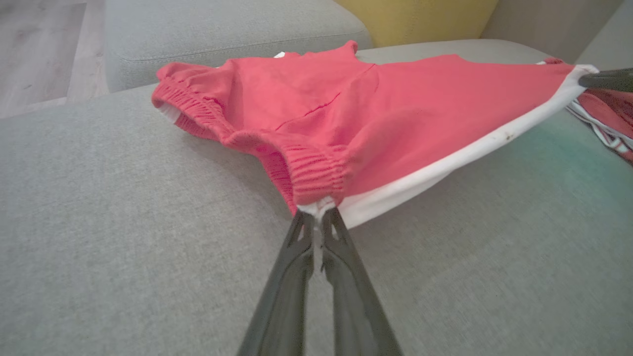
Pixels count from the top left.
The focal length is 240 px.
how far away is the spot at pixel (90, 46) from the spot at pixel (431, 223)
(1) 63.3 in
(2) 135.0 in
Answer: (1) 63.3 in
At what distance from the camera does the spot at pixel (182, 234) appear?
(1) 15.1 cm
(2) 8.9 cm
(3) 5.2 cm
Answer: (1) 15.1 cm
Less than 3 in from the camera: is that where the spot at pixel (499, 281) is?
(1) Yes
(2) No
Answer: (2) No
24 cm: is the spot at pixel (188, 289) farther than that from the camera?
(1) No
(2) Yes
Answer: (1) No
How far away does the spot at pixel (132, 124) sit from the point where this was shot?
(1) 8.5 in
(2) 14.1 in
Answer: (1) 8.5 in
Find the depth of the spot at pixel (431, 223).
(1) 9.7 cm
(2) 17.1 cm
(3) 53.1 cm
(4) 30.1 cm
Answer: (2) 17.1 cm
